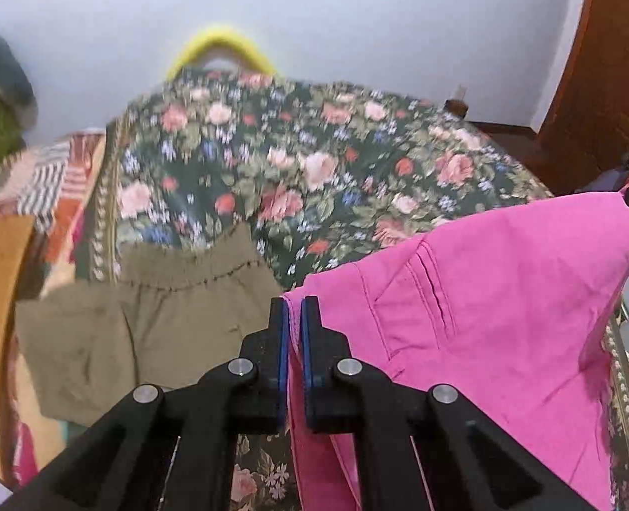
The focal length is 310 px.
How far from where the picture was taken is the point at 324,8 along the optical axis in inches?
36.54

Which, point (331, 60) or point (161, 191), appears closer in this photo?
point (161, 191)

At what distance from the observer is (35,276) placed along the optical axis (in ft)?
1.200

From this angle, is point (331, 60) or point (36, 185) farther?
point (331, 60)

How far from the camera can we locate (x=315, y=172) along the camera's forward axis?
404 millimetres

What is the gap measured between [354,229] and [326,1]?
1.101 metres

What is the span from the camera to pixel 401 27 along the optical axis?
105.2cm

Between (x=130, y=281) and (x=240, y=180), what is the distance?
19.1cm

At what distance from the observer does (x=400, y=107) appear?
1.587 feet

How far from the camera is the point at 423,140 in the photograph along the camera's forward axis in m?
0.432

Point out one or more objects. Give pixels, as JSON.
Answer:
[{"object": "bright pink cotton pants", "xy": [493, 297]}]

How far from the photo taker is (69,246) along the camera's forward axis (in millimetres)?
341

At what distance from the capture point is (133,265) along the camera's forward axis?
30.6 centimetres

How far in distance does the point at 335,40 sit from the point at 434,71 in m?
0.574

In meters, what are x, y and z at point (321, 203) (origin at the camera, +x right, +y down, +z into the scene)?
(0.009, -0.067, 0.396)

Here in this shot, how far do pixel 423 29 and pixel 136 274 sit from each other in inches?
58.81

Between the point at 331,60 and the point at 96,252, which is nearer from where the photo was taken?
the point at 96,252

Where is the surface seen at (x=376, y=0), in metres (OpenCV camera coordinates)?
(0.281, -1.043, 0.926)
